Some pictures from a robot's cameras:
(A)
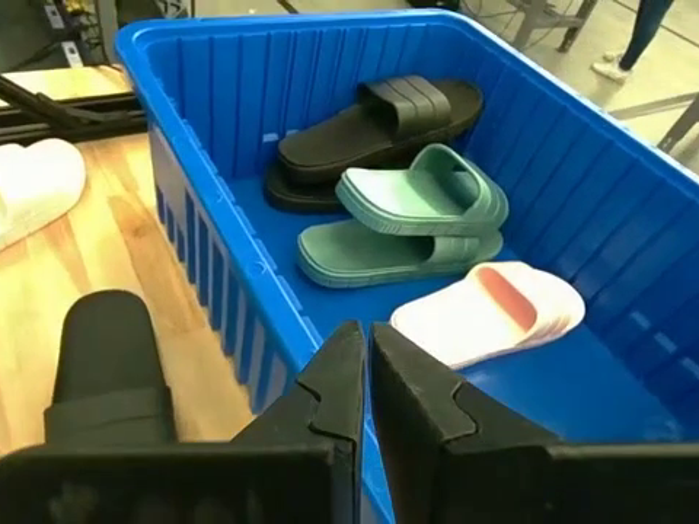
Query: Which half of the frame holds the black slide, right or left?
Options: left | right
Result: left
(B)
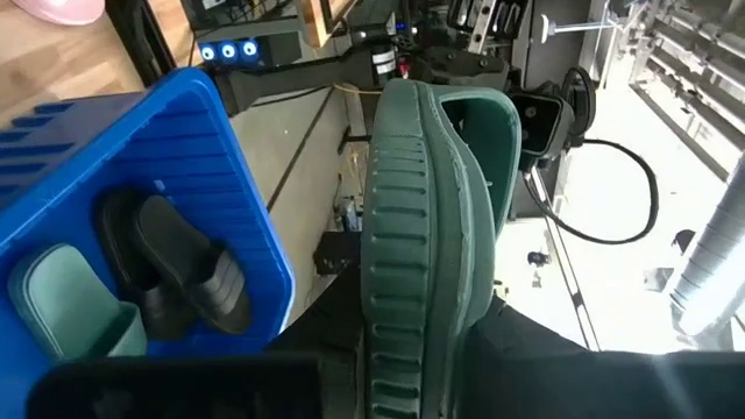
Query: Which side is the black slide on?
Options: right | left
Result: left
